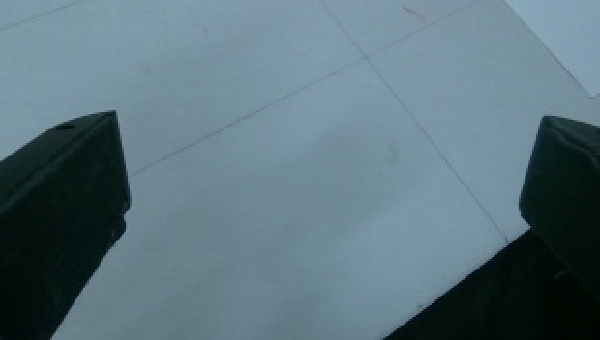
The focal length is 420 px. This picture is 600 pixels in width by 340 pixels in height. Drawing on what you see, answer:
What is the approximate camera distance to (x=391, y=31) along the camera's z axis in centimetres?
21.2

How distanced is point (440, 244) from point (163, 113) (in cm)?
12.9

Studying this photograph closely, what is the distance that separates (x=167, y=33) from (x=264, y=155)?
75mm

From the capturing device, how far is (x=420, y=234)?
175mm

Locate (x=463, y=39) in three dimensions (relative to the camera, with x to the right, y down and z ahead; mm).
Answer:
(84, -67, 216)

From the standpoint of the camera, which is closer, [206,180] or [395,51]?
[206,180]

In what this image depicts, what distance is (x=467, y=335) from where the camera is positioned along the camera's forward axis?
0.533 feet

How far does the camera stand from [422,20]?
8.56 inches

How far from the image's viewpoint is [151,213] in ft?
0.535

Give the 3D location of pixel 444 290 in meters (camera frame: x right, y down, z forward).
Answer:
(0.058, 0.048, 0.168)

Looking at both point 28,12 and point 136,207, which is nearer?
point 136,207

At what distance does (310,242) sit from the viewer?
0.168m

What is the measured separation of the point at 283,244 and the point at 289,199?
1.9 cm

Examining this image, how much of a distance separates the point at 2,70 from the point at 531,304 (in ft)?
0.788

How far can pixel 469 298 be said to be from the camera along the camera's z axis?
0.168 meters

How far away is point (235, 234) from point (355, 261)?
0.049 m

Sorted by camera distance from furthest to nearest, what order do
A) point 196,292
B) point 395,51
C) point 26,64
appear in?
point 395,51 > point 26,64 > point 196,292

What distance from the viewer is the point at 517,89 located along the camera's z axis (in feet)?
0.687

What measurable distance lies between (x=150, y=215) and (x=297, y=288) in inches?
2.50

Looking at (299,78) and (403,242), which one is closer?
(403,242)

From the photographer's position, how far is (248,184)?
0.567 ft

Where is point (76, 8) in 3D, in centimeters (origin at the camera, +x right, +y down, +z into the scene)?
(-10.4, -7.5, 19.2)

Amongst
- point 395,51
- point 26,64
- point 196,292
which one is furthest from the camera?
point 395,51
